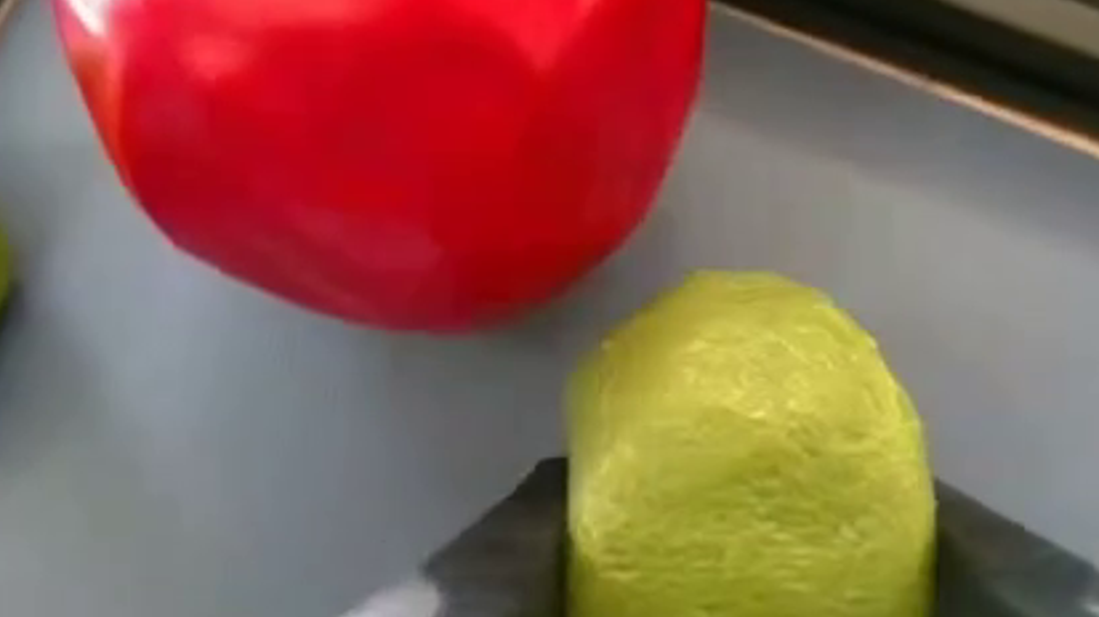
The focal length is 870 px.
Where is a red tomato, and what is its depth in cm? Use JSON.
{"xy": [384, 38], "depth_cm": 7.8}
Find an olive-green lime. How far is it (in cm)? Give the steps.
Location: (751, 472)
Opposite edges: (570, 545), (932, 545)
Apparent size = 932 - 570 = 362 px
Real size ≈ 3.5 cm
Distance = focal length * real size / apparent size = 870 * 3.5 / 362 = 8.4 cm
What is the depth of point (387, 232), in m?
0.09
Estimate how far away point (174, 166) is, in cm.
8.6
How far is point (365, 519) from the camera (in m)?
0.14
